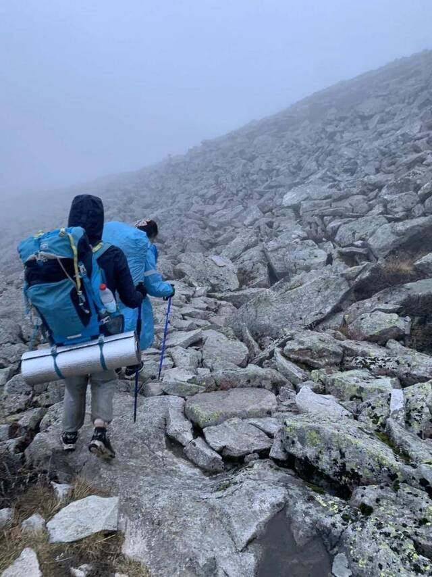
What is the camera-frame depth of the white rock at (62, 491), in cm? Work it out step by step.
Edge pixels: (52, 488), (72, 488)
Physical size across the view ≈ 22.9 cm
Apparent size = 72 - 52 = 20 px
Focal length ≈ 380 px
Distance = focal length · physical size / apparent size = 380 · 22.9 / 20 = 435.1 cm
